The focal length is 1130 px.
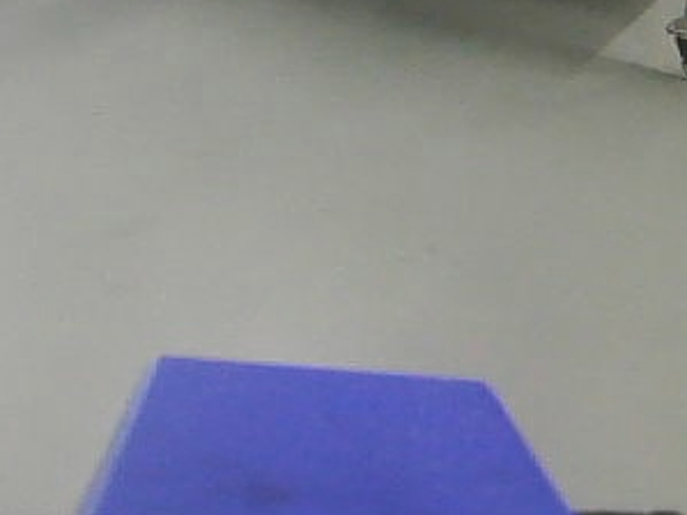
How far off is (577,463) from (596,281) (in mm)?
421

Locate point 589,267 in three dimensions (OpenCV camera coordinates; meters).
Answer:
(0.402, 0.017, 1.865)

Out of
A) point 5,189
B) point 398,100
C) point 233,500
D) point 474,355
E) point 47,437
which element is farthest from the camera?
point 398,100

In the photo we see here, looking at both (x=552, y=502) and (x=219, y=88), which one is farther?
(x=219, y=88)

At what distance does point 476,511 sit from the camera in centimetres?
9.8

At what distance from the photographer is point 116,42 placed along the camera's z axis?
2502 millimetres

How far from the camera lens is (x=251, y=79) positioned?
2.374 meters

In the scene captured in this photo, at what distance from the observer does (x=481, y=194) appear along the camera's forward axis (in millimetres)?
2042

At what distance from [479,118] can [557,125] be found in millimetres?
154

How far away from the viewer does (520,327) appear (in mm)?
1729

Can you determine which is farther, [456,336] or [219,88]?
[219,88]

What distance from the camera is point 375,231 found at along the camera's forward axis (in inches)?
76.11

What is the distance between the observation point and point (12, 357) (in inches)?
63.88

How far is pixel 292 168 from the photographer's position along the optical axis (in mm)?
2090

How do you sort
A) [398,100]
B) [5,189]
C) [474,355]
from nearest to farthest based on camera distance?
1. [474,355]
2. [5,189]
3. [398,100]

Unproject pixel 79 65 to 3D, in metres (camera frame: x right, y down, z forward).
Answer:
(-0.564, -0.410, 2.402)

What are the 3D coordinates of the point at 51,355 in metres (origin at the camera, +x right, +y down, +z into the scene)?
(-0.426, 0.142, 1.631)

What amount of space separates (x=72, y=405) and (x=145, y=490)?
1.504m

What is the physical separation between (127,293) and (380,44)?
1034 millimetres

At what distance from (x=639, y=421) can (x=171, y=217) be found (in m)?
0.851

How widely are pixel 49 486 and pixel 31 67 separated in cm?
122.1

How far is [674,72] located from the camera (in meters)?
2.468

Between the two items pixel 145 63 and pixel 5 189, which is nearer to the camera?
pixel 5 189
